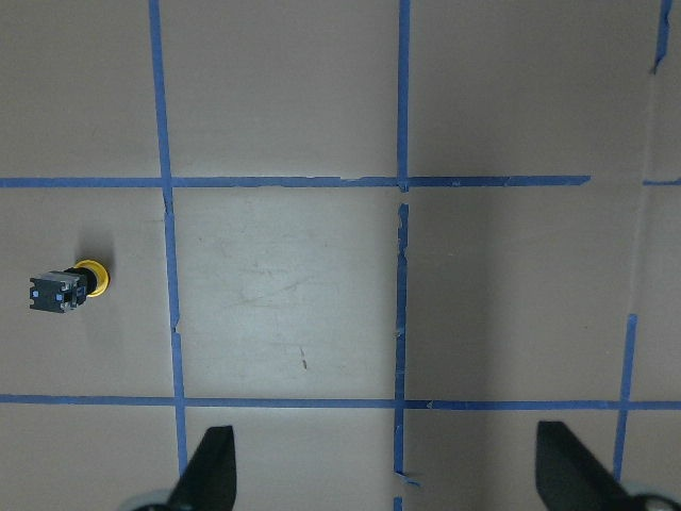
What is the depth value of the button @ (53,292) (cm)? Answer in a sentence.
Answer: The button @ (53,292) is at a depth of 44.9 centimeters.
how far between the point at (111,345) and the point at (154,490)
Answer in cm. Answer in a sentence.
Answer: Measured point to point, the point at (111,345) and the point at (154,490) are 17.7 centimeters apart.
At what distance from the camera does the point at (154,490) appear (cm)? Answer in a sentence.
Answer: The point at (154,490) appears at a camera distance of 56.4 centimeters.
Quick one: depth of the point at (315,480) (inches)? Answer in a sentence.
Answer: The camera sees the point at (315,480) at a depth of 21.9 inches.
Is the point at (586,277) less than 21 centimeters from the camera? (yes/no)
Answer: No.
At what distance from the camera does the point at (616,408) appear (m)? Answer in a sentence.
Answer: In this image, the depth of the point at (616,408) is roughly 0.532 meters.
